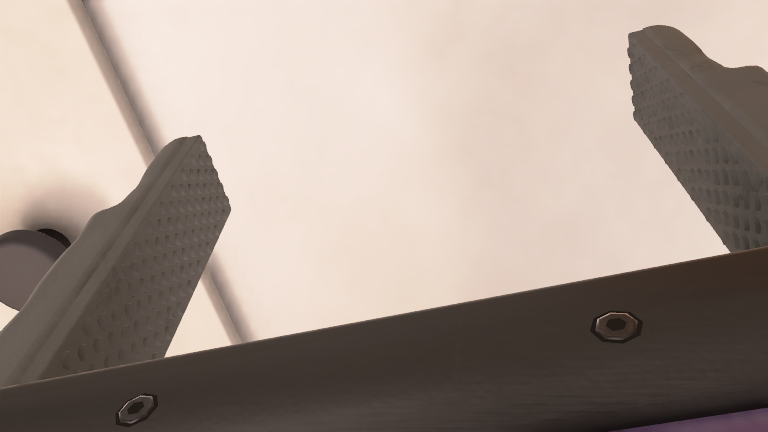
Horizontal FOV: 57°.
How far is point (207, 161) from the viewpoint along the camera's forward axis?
0.187 meters

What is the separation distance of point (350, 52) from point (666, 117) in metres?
0.246

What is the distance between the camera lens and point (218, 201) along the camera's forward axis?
0.188 m

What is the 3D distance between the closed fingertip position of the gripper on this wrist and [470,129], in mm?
216

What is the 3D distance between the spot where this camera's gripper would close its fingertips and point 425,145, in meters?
0.217

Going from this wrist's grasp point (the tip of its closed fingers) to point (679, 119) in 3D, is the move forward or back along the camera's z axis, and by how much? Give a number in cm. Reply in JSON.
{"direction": "back", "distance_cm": 4.6}

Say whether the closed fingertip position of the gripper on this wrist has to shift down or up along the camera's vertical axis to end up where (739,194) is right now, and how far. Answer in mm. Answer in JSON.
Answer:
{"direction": "down", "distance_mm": 20}

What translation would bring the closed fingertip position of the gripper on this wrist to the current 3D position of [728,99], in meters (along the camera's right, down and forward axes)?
(0.053, 0.003, -0.060)

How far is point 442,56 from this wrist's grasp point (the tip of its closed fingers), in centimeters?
20.1

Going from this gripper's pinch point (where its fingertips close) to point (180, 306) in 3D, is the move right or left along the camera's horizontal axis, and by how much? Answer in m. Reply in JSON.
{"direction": "left", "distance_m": 0.053}

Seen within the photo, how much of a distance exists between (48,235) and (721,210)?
388 millimetres

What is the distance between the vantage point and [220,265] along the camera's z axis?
1.468 feet

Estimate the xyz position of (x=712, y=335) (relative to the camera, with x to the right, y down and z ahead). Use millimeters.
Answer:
(30, 11, 63)

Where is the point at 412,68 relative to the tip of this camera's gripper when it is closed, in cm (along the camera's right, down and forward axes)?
(0.7, -5.6, 19.3)

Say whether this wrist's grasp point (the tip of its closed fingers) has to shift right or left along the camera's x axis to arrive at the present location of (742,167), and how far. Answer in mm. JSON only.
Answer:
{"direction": "right", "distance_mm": 49}

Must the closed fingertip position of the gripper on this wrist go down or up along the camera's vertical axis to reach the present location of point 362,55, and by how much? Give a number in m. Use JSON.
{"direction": "up", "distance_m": 0.062}

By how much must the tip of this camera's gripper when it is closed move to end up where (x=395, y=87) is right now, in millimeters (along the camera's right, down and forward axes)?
(-2, -47, 199)

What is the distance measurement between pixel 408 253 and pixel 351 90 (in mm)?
111

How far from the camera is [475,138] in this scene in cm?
39.7

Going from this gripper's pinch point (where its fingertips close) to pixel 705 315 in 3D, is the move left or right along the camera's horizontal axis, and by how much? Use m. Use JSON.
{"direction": "right", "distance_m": 0.022}
